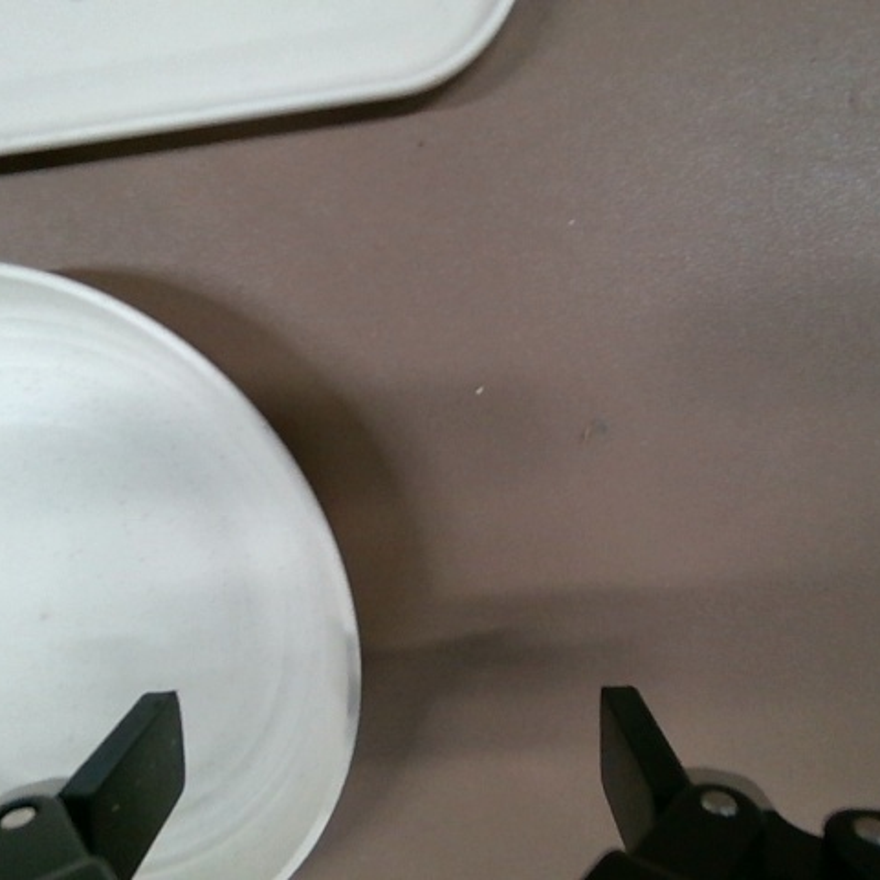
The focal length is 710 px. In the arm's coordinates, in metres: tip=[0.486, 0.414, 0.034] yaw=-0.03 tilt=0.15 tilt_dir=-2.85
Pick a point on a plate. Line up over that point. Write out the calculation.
Plate: pixel (87, 530)
Spot straight below the gripper: (419, 630)
Error right in the picture ~ -0.095 m
Error up in the picture ~ 0.028 m
Picture right, in the arm's axes = (cos(yaw), sin(yaw)) = (cos(-0.03), sin(-0.03)) = (1.000, -0.030)
Picture up, in the arm's axes = (-sin(yaw), cos(yaw)) = (0.030, 1.000)
Move = error right * picture right + error up * picture up = -0.095 * (1.000, -0.030) + 0.028 * (0.030, 1.000) = (-0.094, 0.031) m
New position = tip + move = (0.486, 0.414) + (-0.094, 0.031) = (0.392, 0.445) m
Distance to move = sqrt((-0.094)**2 + 0.031**2) = 0.099 m
Lined up before moving (within 0.02 m)? 0.099 >= 0.02, so no
